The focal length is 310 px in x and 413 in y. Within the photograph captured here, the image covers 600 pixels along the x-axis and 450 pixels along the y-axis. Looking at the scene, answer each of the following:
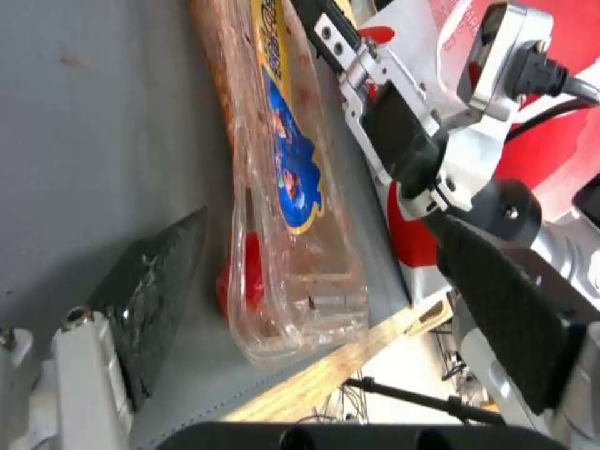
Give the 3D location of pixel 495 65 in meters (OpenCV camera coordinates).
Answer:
(0.105, -0.066, 0.162)

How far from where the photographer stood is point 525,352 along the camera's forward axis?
0.275 ft

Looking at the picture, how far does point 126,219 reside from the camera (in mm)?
114

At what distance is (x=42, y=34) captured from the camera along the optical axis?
10.8 centimetres

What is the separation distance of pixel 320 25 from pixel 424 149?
3.50 inches

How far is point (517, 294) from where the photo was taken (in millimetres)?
86

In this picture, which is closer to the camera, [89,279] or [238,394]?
[89,279]

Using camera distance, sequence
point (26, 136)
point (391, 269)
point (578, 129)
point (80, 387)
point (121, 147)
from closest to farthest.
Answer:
point (80, 387) < point (26, 136) < point (121, 147) < point (578, 129) < point (391, 269)

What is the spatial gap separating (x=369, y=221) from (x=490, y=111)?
7.01 inches

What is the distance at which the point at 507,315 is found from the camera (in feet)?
0.30

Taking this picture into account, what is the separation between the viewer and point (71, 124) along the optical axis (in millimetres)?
107

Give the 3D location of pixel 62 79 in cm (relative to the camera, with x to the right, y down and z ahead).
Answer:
(-8.6, -4.1, 10.9)

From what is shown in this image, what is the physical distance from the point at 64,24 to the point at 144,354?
10.2cm

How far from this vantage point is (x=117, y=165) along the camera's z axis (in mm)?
117

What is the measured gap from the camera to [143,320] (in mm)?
83

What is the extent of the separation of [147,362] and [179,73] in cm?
11.8

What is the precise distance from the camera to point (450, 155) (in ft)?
0.58

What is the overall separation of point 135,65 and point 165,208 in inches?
2.10

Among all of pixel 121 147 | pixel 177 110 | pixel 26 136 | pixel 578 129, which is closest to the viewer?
pixel 26 136

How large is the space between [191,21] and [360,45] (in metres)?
0.11

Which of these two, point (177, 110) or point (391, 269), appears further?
point (391, 269)

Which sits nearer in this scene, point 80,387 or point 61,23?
point 80,387

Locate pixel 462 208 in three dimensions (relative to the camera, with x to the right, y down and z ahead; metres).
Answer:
(0.103, -0.009, 0.191)
